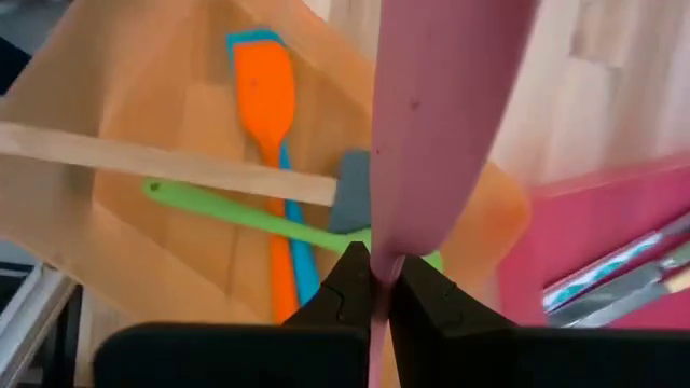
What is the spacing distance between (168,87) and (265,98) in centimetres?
6.9

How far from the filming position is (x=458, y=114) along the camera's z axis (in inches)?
2.37

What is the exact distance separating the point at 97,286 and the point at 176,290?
49mm

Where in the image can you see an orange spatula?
(264, 98)

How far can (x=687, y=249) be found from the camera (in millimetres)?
266

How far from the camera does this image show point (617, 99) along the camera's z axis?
258mm

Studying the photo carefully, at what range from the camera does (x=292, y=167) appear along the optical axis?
0.244m

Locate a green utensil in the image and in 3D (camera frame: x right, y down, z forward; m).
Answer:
[232,210], at (-0.075, 0.010, 0.232)

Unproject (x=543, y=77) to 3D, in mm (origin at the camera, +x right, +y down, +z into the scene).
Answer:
(145, -86, 252)

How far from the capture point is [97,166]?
18.3 cm

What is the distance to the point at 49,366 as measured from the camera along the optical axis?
210 millimetres

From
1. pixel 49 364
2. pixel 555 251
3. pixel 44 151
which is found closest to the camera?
pixel 44 151

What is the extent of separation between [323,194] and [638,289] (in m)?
0.253

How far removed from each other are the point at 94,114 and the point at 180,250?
0.352ft

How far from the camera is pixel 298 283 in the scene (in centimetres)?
24.4

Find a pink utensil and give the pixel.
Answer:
(431, 120)

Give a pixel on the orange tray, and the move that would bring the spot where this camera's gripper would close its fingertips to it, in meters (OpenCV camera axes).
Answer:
[120, 98], offset (-0.161, -0.083, 0.122)

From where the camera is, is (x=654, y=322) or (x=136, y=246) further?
(x=654, y=322)

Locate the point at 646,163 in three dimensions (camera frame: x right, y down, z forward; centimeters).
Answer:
(23.1, -2.4, 26.4)

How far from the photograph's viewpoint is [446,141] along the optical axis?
6.4cm

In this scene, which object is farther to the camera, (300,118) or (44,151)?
(300,118)
